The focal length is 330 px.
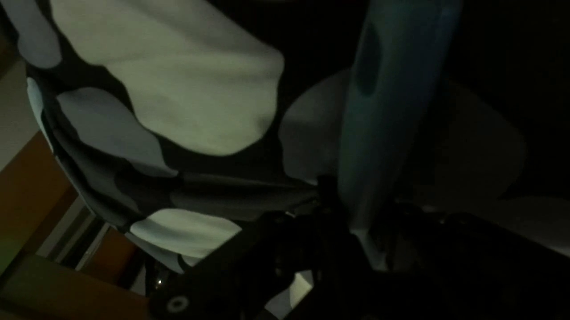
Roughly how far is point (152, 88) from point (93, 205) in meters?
0.189

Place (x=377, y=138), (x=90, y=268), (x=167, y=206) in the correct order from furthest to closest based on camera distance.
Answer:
(x=90, y=268) → (x=167, y=206) → (x=377, y=138)

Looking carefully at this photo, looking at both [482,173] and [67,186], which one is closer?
[482,173]

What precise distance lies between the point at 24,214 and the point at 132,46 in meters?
0.345

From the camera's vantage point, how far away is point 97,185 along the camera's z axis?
26.9 cm

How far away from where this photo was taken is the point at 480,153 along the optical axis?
117mm

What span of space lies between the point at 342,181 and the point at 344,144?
0.68 inches

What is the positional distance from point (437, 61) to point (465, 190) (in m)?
0.065

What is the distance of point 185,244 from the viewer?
27.6cm

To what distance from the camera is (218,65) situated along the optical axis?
0.127 meters

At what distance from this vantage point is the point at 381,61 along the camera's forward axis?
9.3cm

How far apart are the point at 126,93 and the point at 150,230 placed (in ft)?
0.500

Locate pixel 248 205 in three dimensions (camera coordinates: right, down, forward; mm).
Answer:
(-23, 27, 197)

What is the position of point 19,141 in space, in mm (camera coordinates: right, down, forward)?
(-967, -71, 1183)

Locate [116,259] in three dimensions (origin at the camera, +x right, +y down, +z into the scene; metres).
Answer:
(-0.204, 0.118, 0.391)

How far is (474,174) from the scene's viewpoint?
4.93 inches

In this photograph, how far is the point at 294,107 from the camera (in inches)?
5.19

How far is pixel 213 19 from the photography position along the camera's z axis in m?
0.111

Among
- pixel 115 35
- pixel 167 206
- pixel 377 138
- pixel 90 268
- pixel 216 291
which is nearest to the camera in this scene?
pixel 216 291

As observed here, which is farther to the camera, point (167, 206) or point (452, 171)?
point (167, 206)

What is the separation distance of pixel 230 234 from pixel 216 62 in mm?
150

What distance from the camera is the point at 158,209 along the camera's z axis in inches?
9.80
